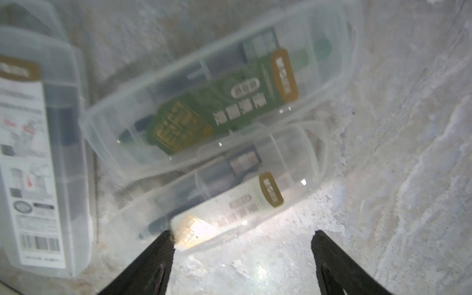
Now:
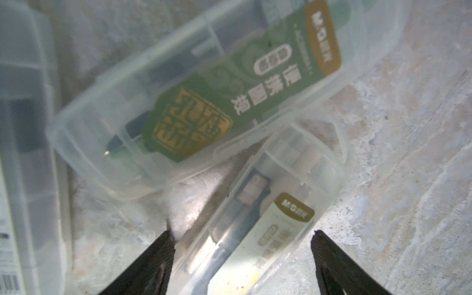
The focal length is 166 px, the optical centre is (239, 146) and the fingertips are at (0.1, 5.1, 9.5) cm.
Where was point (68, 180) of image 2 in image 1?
[94, 169]
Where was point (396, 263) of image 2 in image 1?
[383, 252]
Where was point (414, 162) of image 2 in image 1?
[387, 153]
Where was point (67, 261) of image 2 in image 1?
[93, 234]
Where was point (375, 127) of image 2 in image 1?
[344, 122]
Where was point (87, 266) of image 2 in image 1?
[108, 241]
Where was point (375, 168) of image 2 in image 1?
[349, 159]
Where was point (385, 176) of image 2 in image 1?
[360, 166]
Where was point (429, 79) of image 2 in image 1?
[390, 78]
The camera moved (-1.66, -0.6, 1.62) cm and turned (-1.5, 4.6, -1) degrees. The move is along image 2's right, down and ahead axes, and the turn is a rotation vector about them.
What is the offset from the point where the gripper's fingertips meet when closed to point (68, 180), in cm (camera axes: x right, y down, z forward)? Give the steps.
Match in image 1: (94, 169)
Lens distortion: small
Without the rotation = (94, 169) rotated by (1.5, -4.6, 1) degrees = (69, 163)
Parallax in y = 163 - 180 = -17 px
Pixels from centre = 163 - 146 = 17 px
Depth = (focal length * move down - pixels from centre * move ahead) / parallax = (166 * (-0.6) - 17 * 1.62) / (-17) = (-99.6 - 27.54) / (-17) = -127.14 / (-17) = 7.5 cm
Right of the camera = (x - centre x) * depth / focal length = (68 - 239) * 7.5 / 166 = -7.7 cm
Down from the camera = (y - centre y) * depth / focal length = (180 - 146) * 7.5 / 166 = 1.5 cm
From the fingertips = (right, down, depth) - fingertips = (-7.7, 1.5, 7.5) - (0.1, 5.1, 9.5) = (-7.8, -3.6, -2.0) cm
Is that point where the fingertips would close? no
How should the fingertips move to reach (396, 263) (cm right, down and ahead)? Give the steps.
Match in image 1: (383, 252)
Lens distortion: small
Without the rotation = (383, 252) rotated by (1.5, -4.6, 1) degrees = (358, 242)
Parallax in x = 358 - 396 = -38 px
Pixels from centre = 358 - 239 = 119 px
Depth = (focal length * move right - pixels from centre * move ahead) / parallax = (166 * (-1.66) - 119 * 1.62) / (-38) = (-275.56 - 192.78) / (-38) = -468.34 / (-38) = 12.3 cm
Right of the camera ~ 11.7 cm
Down from the camera ~ 8.2 cm
From the fingertips = (right, down, depth) - fingertips = (11.7, 8.2, 12.3) - (0.1, 5.1, 9.5) = (11.6, 3.1, 2.8) cm
Is that point where the fingertips would close? no
